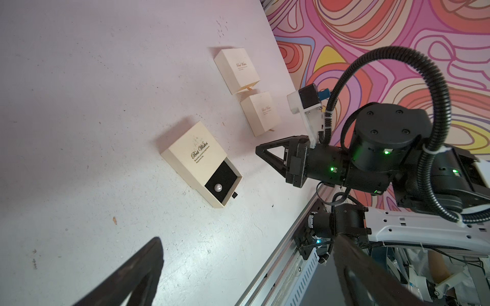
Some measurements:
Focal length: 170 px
How far does the box at (196, 156) extend at its longest, in m? Number only.
0.134
